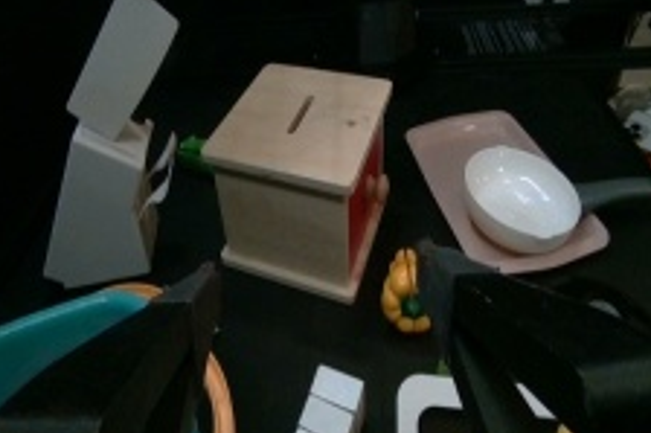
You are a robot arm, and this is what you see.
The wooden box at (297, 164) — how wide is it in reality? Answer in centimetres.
Best guess: 17.4 cm.
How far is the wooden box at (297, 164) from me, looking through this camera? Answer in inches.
The camera is 14.2 in from the wooden box at (297, 164).
